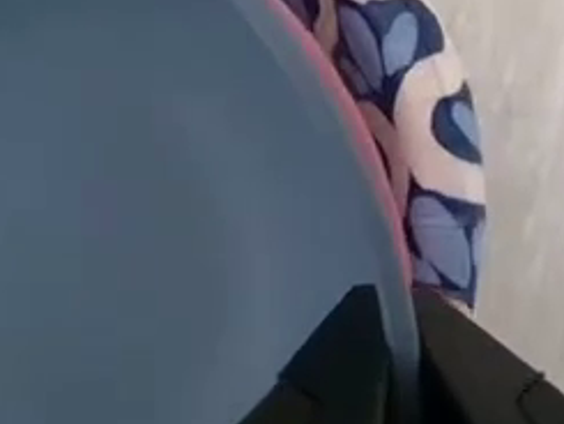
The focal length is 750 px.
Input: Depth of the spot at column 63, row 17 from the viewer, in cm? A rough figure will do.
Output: 12 centimetres
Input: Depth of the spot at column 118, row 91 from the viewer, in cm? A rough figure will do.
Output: 12 centimetres
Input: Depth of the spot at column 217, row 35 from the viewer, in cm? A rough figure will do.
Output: 11 centimetres
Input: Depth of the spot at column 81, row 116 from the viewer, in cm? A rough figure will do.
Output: 12 centimetres
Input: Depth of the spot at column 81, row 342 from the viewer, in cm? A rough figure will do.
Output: 13 centimetres
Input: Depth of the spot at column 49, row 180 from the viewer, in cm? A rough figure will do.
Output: 13 centimetres
